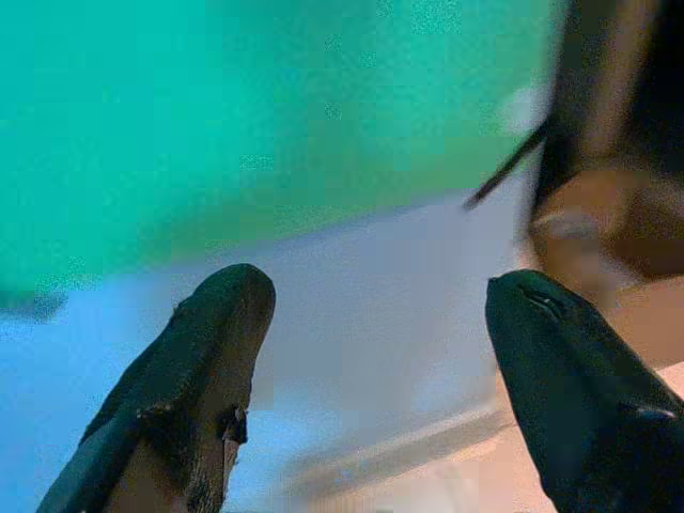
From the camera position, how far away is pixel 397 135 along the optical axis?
0.43 m

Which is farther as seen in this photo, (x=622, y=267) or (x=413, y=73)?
(x=622, y=267)

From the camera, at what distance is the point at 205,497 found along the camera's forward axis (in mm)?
74

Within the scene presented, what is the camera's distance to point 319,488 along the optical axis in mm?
798

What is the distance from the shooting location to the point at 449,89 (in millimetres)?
412

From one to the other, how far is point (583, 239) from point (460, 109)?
2.215 ft

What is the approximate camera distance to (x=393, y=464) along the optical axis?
809 mm

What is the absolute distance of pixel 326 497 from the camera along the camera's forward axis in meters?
0.80

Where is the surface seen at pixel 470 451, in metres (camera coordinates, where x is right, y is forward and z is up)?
(0.240, 0.832, -0.376)

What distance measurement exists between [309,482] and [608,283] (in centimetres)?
70.7

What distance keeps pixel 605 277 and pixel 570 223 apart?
13.4 centimetres

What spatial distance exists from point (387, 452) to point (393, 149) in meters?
0.59

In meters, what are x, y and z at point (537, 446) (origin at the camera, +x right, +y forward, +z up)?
(0.035, 0.079, -0.035)

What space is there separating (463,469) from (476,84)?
699mm

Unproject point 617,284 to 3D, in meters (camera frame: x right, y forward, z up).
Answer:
(0.551, 0.878, -0.059)

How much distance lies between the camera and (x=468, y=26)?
38.3 centimetres

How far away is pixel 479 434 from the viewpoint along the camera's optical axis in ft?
2.71

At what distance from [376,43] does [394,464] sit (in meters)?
0.72

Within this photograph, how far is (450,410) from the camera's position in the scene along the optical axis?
78.5cm
